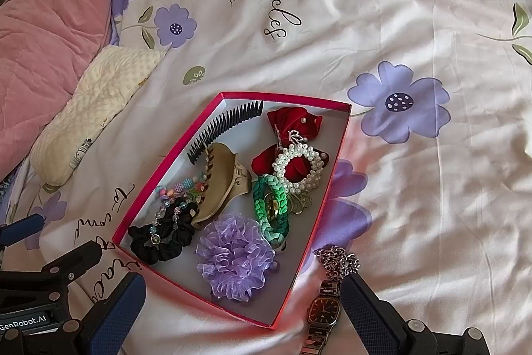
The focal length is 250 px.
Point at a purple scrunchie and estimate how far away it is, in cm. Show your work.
Pixel: (234, 252)
Edge pixels: (203, 277), (264, 239)
Size in pixels = sqrt((264 - 203)^2 + (277 - 239)^2) = 72 px
Actual size ≈ 6.6 cm
Distance = focal length * actual size / size in pixels = 250 * 6.6 / 72 = 22.9 cm
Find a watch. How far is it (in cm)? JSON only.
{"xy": [323, 315], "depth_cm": 19.0}
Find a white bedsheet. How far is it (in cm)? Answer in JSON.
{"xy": [451, 194], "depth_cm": 19.5}
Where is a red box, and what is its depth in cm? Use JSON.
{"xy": [254, 135], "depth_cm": 33.0}
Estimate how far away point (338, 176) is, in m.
0.265
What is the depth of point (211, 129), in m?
0.345
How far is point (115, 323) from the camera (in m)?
0.075
